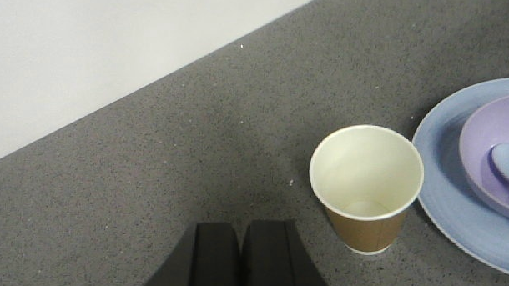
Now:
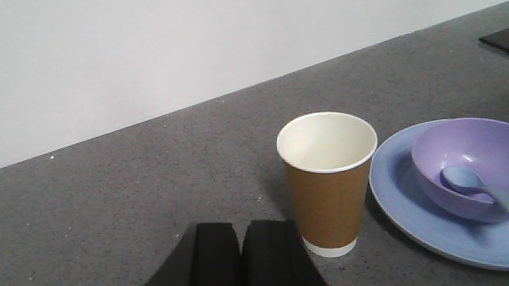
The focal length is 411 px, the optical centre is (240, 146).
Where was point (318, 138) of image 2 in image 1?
[354, 148]
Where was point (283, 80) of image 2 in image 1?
[308, 10]
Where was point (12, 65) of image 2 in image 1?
[9, 51]
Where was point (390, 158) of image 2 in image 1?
[434, 131]
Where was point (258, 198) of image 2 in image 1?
[290, 182]
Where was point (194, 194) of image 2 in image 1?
[224, 177]
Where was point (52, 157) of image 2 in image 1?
[74, 129]
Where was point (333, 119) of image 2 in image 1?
[371, 131]
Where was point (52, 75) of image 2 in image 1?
[53, 53]
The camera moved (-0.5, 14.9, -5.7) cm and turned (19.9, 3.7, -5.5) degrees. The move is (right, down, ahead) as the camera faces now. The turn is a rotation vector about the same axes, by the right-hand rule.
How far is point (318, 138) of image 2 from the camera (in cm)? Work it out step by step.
Match in image 1: (354, 148)
Lens distortion: small
Without the rotation = (354, 148) rotated by (-19.9, -3.7, 5.5) degrees = (325, 306)
Parallax in y = 306 - 138 = 168 px
Pixels from centre = 306 - 146 = 160 px
Depth = (focal length · move down - pixels from centre · move ahead) / parallax = (411 · 14.9 - 160 · (-5.7)) / 168 = (6123.9 - (-912)) / 168 = 7035.9 / 168 = 41.9 cm
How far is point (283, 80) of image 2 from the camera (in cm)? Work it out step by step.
Match in image 1: (308, 10)
Lens distortion: small
Without the rotation = (308, 10) rotated by (-19.9, -3.7, 5.5) degrees = (283, 163)
Parallax in y = 163 - 80 = 83 px
Pixels from centre = 163 - 146 = 17 px
Depth = (focal length · move down - pixels from centre · move ahead) / parallax = (411 · 14.9 - 17 · (-5.7)) / 83 = (6123.9 - (-96.9)) / 83 = 6220.8 / 83 = 74.9 cm
